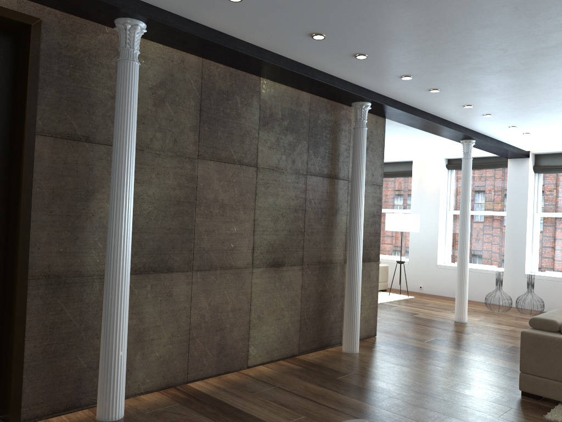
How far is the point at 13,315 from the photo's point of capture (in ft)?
10.9

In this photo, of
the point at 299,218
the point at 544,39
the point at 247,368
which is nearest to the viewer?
the point at 544,39

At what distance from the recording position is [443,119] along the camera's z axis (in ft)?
22.2

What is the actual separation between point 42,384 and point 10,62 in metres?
2.29

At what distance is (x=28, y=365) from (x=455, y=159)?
945cm

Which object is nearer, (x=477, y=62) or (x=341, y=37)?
(x=341, y=37)

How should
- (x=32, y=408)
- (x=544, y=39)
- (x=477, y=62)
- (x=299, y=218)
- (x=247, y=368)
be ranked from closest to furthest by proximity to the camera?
(x=32, y=408)
(x=544, y=39)
(x=477, y=62)
(x=247, y=368)
(x=299, y=218)

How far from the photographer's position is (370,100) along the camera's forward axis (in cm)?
555

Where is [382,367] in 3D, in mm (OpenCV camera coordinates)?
(1056, 1635, 5078)

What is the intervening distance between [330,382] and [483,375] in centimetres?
166

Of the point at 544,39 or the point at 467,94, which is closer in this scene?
the point at 544,39

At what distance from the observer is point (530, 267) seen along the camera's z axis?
9502 millimetres

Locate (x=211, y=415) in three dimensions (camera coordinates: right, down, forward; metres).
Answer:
(-0.52, 1.54, 3.66)

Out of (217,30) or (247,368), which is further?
(247,368)

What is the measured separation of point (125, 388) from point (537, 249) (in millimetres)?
8391

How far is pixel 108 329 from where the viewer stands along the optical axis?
3495 mm

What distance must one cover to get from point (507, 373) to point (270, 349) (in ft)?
8.18

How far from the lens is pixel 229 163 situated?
460 centimetres

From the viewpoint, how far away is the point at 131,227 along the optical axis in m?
3.59

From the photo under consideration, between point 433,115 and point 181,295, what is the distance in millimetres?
4231

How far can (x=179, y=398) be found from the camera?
13.0ft

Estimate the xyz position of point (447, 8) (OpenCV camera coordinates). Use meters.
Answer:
(1.14, -1.39, 3.34)

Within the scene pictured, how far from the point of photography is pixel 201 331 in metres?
4.41
